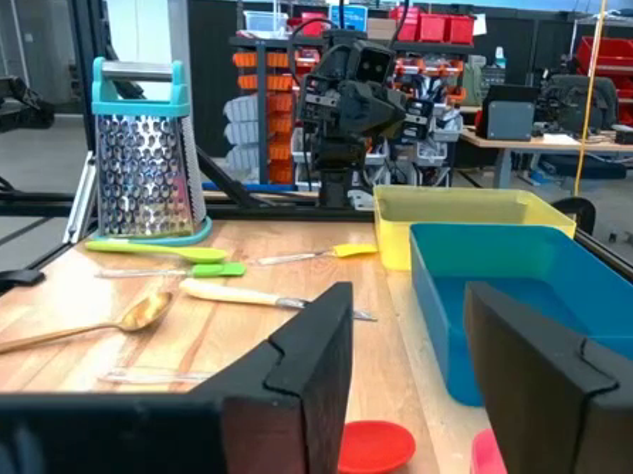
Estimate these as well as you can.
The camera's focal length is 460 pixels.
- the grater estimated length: 23.2 cm
